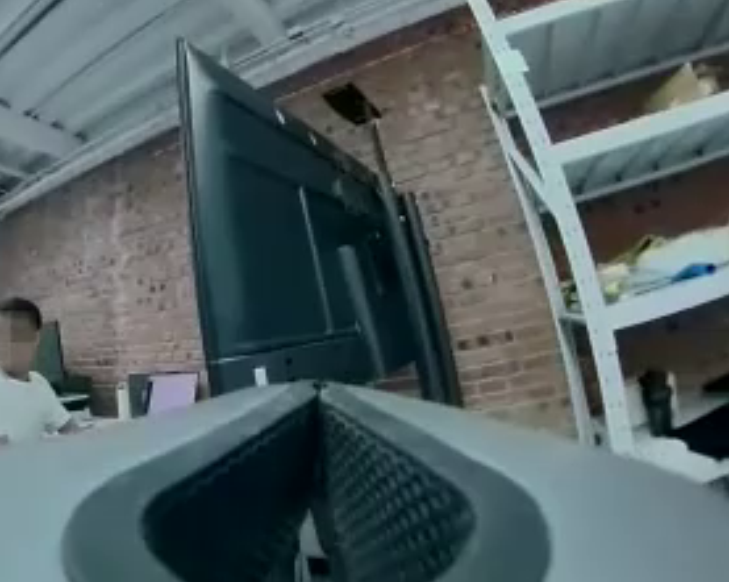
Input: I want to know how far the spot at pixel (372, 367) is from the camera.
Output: The spot at pixel (372, 367) appears at a camera distance of 0.87 metres.
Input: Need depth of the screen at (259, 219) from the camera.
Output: From the lens, the screen at (259, 219) is about 0.68 metres away.
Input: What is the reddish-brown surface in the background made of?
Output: Brick
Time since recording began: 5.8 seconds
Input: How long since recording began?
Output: It has been 5.8 seconds since recording began.
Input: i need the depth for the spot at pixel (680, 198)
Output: Along the camera's viewing axis, the spot at pixel (680, 198) is 1.36 metres out.
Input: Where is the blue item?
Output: The blue item is on a shelf of the white rack.
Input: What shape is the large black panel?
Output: Flat and rectangular
